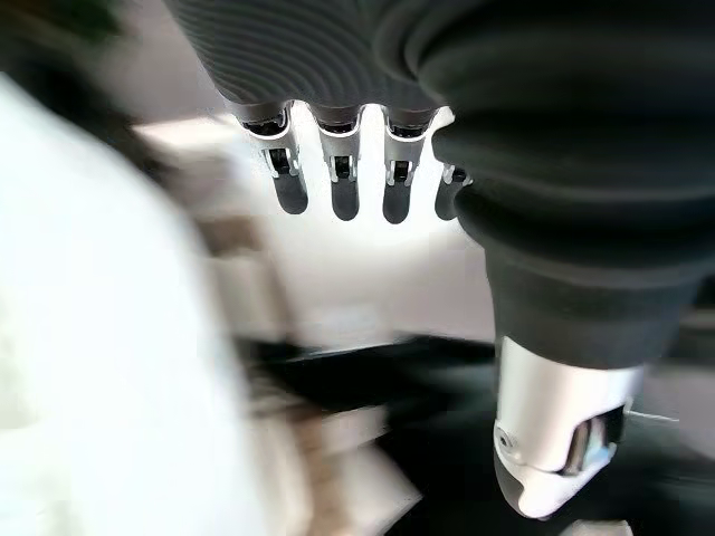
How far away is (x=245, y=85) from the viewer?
0.08m

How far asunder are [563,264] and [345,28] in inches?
2.32

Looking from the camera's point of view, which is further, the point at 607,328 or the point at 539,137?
the point at 607,328

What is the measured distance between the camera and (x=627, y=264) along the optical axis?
6.1 centimetres

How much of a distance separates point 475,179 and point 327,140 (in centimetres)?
11.2

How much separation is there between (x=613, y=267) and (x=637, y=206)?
11 millimetres

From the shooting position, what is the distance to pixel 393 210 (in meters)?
0.20

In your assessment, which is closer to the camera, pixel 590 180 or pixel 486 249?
pixel 590 180

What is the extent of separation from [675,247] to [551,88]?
0.117ft

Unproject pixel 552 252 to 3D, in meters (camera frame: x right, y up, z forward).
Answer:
(0.035, 0.007, 0.066)

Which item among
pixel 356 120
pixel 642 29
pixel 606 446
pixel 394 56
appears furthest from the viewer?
pixel 356 120

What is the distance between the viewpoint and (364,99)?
0.269ft

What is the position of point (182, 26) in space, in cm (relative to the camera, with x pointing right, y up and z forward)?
(-3.7, 5.3, 7.1)

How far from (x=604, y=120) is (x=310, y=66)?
0.06 metres

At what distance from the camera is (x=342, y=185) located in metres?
0.20

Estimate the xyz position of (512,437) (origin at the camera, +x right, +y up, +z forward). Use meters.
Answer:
(0.046, -0.046, 0.109)

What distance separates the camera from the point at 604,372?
0.09 metres

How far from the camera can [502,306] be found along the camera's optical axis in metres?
0.09

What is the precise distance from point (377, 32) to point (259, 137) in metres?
0.07

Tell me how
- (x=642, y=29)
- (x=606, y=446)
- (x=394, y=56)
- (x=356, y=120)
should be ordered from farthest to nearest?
(x=356, y=120)
(x=606, y=446)
(x=394, y=56)
(x=642, y=29)

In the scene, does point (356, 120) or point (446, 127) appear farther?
point (356, 120)

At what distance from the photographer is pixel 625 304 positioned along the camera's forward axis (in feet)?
0.23

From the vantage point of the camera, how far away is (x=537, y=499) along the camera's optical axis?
0.12m
